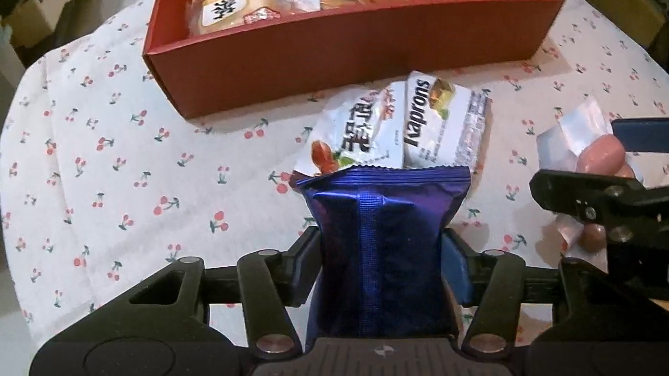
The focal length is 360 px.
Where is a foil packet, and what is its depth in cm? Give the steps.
Position in the image: (444, 126)
Edge pixels: (405, 119), (485, 124)
Apparent span = √((485 - 405)² + (124 - 119)²) = 80 px
True span ≈ 5.2 cm
Distance = focal length × true span / apparent span = 360 × 5.2 / 80 = 23.4 cm
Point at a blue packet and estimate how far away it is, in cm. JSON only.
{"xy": [380, 219], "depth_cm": 14.1}
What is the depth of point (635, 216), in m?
0.098
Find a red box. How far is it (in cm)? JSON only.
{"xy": [310, 52], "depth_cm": 20.9}
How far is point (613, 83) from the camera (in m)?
0.280
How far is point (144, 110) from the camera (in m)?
0.226
